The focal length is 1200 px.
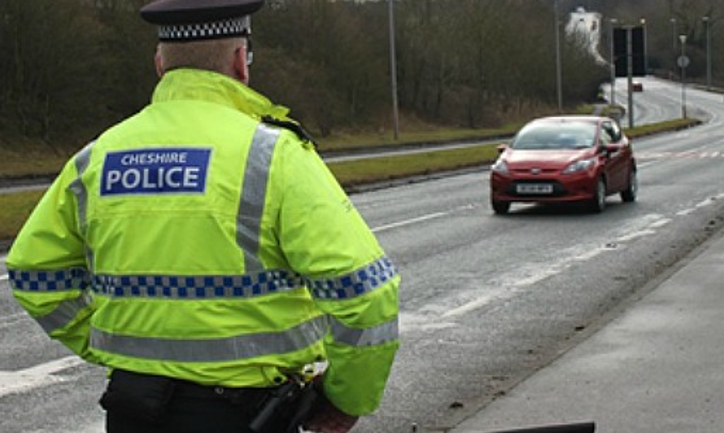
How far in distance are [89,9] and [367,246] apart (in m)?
43.9

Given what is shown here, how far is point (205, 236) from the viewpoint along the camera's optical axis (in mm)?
2749

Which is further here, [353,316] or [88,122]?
[88,122]

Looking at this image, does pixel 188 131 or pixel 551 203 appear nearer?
pixel 188 131

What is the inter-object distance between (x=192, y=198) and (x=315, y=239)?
310mm

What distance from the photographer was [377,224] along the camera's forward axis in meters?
18.5

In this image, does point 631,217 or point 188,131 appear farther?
point 631,217

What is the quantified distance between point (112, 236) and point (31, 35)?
40.0 metres

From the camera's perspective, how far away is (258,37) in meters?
58.2

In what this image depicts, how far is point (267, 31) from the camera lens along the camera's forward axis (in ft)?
197

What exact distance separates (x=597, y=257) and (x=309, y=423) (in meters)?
11.8

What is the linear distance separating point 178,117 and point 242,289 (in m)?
0.45

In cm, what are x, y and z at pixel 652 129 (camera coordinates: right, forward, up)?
(1600, 6620, 482)

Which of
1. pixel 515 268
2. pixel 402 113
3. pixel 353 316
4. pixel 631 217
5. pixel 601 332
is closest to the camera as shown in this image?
pixel 353 316

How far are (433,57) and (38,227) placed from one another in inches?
2922

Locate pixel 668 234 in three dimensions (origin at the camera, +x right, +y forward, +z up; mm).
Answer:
(4149, 16341, -247)

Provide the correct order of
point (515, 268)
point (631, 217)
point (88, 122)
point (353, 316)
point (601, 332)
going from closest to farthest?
point (353, 316) < point (601, 332) < point (515, 268) < point (631, 217) < point (88, 122)

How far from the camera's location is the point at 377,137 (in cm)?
6051

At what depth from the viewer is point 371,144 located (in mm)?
50085

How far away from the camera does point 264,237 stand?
2750mm

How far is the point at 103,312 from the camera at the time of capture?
114 inches

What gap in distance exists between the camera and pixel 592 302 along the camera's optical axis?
10986 millimetres

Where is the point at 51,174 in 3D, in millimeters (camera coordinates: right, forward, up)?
(-8471, 32492, 1153)
